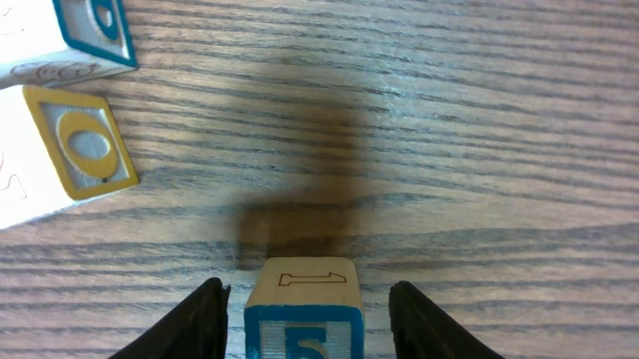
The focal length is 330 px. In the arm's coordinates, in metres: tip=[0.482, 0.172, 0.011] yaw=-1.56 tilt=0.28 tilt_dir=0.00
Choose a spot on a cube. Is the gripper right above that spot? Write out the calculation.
Cube: pixel (65, 161)
Spot straight below the gripper: (315, 296)
Offset right in the picture ≈ -0.063 m
Offset up in the picture ≈ 0.041 m
Picture right, in the arm's axes = (cos(yaw), sin(yaw)) = (cos(-1.56), sin(-1.56)) = (0.011, -1.000)
Picture up, in the arm's axes = (-sin(yaw), cos(yaw)) = (1.000, 0.011)
Move = offset right · picture right + offset up · picture up = -0.063 · (0.011, -1.000) + 0.041 · (1.000, 0.011) = (0.040, 0.063) m
Goal = tip + move = (0.482, 0.172) + (0.040, 0.063) = (0.522, 0.235) m
Length of the move = √(0.040² + 0.063²) = 0.075 m
Lined up (within 0.02 m)? 0.075 ≥ 0.02, so no
